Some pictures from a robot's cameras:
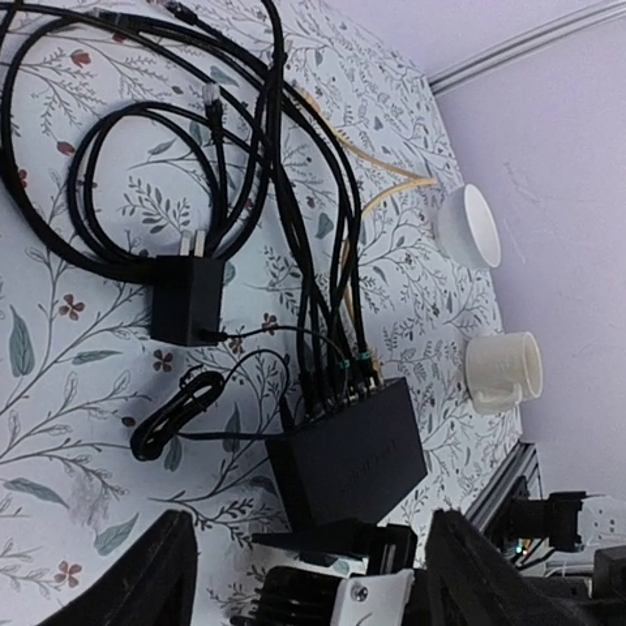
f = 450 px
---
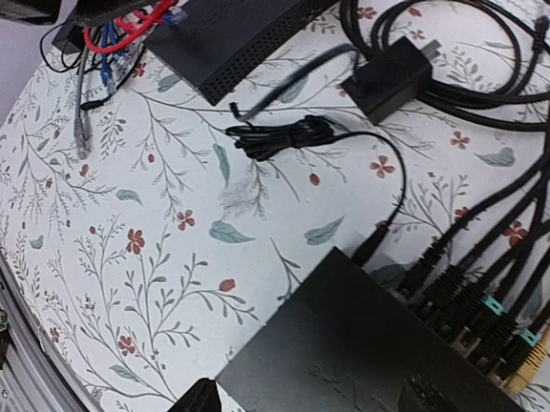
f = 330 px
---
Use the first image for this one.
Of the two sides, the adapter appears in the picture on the left.
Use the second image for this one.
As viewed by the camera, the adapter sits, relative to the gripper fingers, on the right.
